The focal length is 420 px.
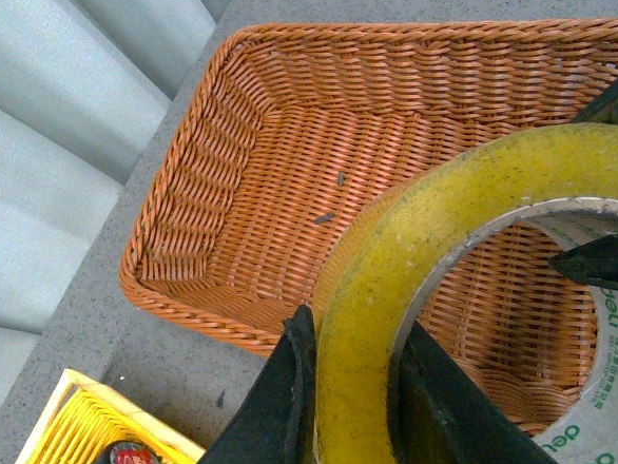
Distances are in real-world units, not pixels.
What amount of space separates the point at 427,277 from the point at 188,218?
288mm

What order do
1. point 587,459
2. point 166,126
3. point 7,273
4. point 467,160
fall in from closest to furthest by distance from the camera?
1. point 467,160
2. point 587,459
3. point 7,273
4. point 166,126

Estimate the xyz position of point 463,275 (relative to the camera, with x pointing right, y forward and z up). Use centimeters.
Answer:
(10.0, 27.1, -2.8)

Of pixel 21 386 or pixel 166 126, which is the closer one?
pixel 21 386

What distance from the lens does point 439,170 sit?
3.24 inches

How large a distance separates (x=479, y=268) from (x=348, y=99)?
0.572ft

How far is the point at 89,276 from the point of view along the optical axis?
0.408 metres

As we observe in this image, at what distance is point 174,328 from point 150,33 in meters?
0.311

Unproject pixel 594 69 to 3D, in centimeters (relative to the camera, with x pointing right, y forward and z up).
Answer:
(17.5, 25.9, 10.0)

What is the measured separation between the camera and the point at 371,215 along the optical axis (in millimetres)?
94

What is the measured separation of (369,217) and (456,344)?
0.195 m

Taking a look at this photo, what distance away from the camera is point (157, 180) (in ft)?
1.079

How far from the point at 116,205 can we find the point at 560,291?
1.318 ft

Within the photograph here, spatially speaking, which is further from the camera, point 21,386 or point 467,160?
point 21,386

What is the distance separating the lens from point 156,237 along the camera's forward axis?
1.050 feet

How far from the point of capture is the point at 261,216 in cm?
35.0

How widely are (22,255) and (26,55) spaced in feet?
0.556

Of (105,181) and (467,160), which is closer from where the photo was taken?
(467,160)

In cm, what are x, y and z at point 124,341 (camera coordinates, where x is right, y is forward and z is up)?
(-15.9, 36.0, -9.5)

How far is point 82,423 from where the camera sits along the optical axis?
0.293 metres

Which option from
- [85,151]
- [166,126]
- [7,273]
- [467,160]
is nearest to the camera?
[467,160]

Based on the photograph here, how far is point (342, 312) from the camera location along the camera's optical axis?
80mm

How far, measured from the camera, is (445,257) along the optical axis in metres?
0.079
